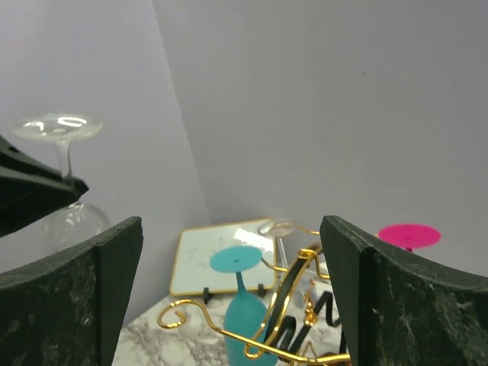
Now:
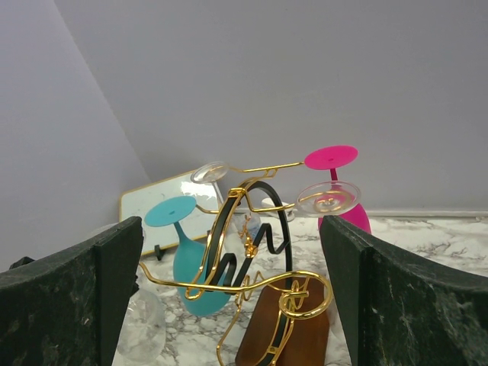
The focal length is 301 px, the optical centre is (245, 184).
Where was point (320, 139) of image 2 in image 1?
[392, 213]
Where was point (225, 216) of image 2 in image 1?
[293, 277]
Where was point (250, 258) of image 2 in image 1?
[308, 326]
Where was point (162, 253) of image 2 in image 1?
[210, 297]
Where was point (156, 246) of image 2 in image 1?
[205, 289]
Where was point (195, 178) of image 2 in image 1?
[261, 231]
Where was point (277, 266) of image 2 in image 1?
[328, 340]
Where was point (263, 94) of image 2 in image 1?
[338, 159]
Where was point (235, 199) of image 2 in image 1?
[304, 261]
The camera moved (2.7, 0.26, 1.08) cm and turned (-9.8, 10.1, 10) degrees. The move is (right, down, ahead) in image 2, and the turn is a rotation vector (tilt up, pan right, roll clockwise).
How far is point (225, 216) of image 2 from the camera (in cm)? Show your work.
Same point in image 1: (293, 277)
Lens distortion: small
Corrected for the turn = (293, 277) rotated by (9.8, -10.1, -10) degrees = (249, 217)
Parallax in x = 249 - 225 = 24 px
Pixels from centre = 249 - 245 = 4 px
Depth = (focal length * move right - pixels from centre * move ahead) / parallax = (301 * 2.7 - 4 * 1.08) / 24 = (812.7 - 4.32) / 24 = 808.38 / 24 = 33.7 cm
